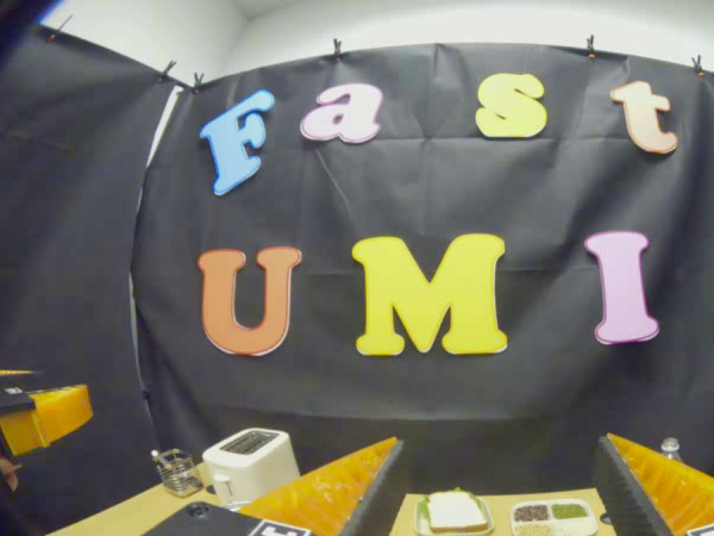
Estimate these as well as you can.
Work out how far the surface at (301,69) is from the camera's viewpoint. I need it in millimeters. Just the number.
1123

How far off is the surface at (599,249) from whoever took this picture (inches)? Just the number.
31.4

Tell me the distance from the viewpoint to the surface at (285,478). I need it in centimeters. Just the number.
73.7

